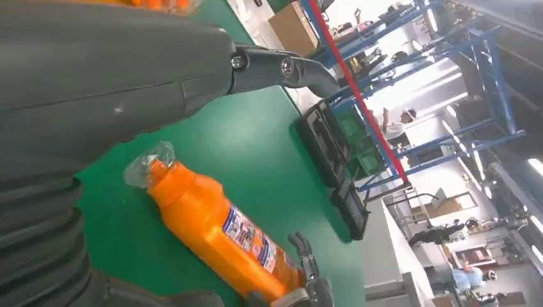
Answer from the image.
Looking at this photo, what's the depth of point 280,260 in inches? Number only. 14.9
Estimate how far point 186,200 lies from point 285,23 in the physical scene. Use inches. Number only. 38.0
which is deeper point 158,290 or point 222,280 point 222,280
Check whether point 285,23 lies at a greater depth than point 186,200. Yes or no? yes
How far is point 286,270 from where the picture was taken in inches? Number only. 15.0
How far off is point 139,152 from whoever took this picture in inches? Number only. 13.1
